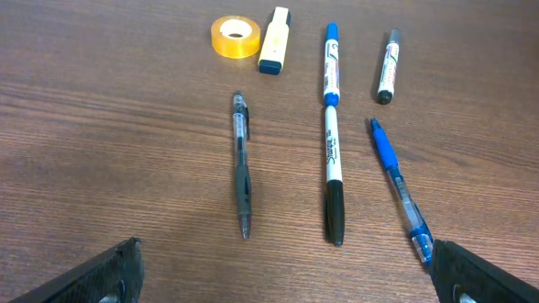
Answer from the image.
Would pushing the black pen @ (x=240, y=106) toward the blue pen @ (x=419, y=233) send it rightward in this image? yes
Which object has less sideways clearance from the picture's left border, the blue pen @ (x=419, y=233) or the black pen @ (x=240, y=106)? the black pen
